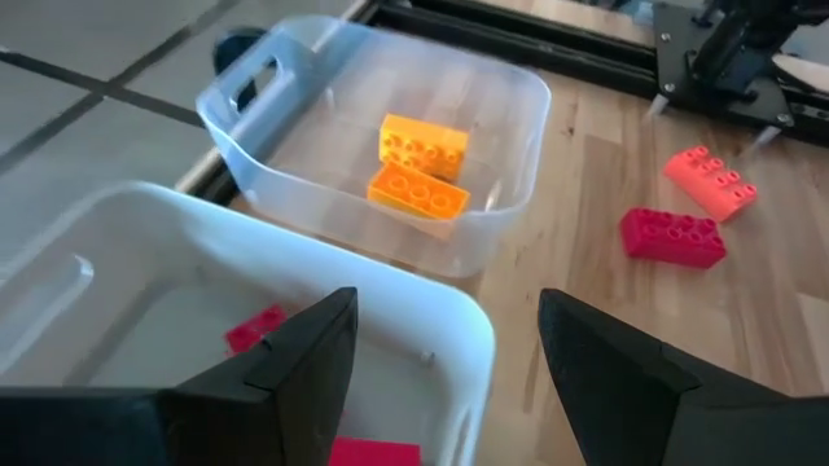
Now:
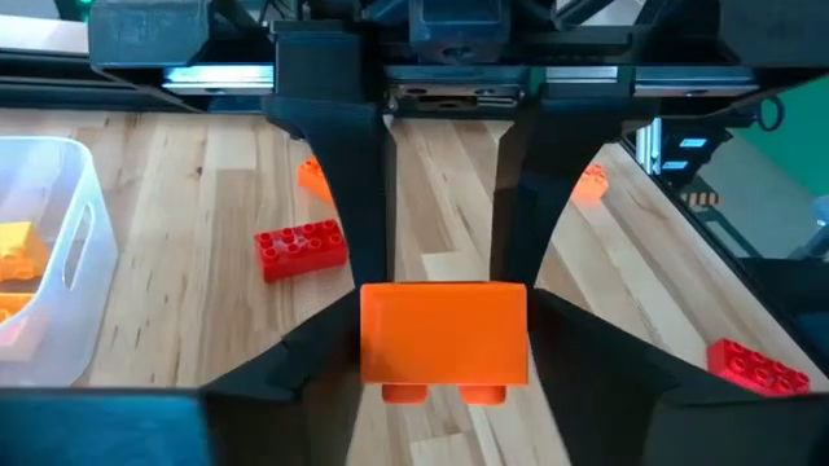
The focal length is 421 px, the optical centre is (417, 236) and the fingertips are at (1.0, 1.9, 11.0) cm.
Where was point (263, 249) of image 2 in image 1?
[641, 223]
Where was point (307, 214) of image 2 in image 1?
[671, 204]
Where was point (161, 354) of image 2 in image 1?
[535, 280]
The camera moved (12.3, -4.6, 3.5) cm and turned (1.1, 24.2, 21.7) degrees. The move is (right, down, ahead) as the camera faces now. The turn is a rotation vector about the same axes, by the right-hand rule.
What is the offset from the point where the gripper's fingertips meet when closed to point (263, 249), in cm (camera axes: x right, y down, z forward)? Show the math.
Match in image 1: (641, 223)
Lens distortion: small
With the camera's turn undone = (641, 223) rotated by (-1.1, -24.2, -21.7) degrees = (432, 191)
Parallax in x = 432 - 263 = 169 px
Pixels from centre = 432 - 417 = 15 px
Depth = (focal length * move right - pixels from centre * move ahead) / parallax = (421 * 12.3 - 15 * 3.5) / 169 = (5178.3 - 52.5) / 169 = 5125.8 / 169 = 30.3 cm
Right of the camera = (x - centre x) * depth / focal length = (263 - 417) * 30.3 / 421 = -11.1 cm
Down from the camera = (y - centre y) * depth / focal length = (249 - 236) * 30.3 / 421 = 0.9 cm
Offset = (right, down, depth) - fingertips = (-11.1, 0.9, 30.3) - (1.0, 1.9, 11.0) = (-12.1, -1.0, 19.3) cm
Between the fingers? no
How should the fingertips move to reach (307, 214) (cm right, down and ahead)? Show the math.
Match in image 1: (671, 204)
Lens distortion: small
With the camera's turn undone = (671, 204) rotated by (-1.1, -24.2, -21.7) degrees = (448, 167)
Parallax in x = 448 - 307 = 141 px
Pixels from centre = 448 - 417 = 31 px
Depth = (focal length * move right - pixels from centre * move ahead) / parallax = (421 * 12.3 - 31 * 3.5) / 141 = (5178.3 - 108.5) / 141 = 5069.8 / 141 = 36.0 cm
Right of the camera = (x - centre x) * depth / focal length = (307 - 417) * 36.0 / 421 = -9.4 cm
Down from the camera = (y - centre y) * depth / focal length = (214 - 236) * 36.0 / 421 = -1.9 cm
Offset = (right, down, depth) - fingertips = (-9.4, -1.9, 36.0) - (1.0, 1.9, 11.0) = (-10.4, -3.8, 25.0) cm
Between the fingers? no
